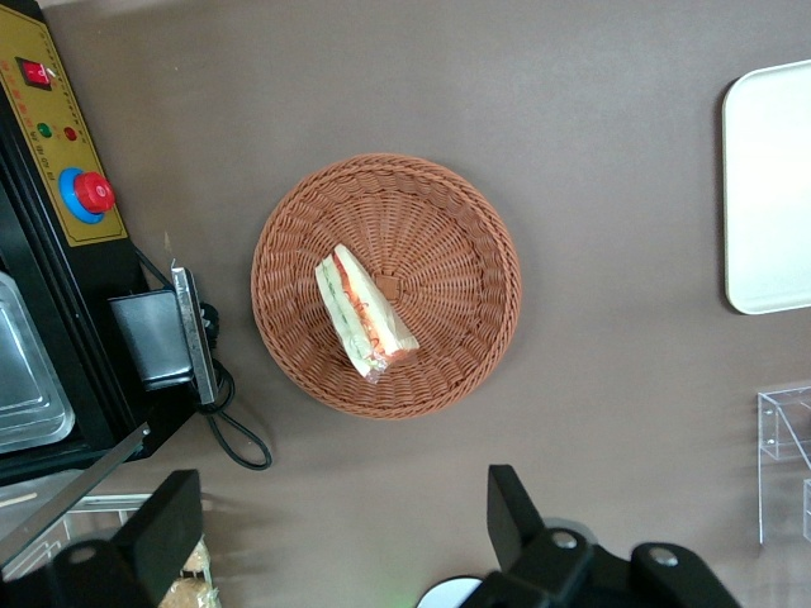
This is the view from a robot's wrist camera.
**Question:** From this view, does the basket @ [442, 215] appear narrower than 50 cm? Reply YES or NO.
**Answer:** YES

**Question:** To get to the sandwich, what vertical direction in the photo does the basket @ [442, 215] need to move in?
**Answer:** down

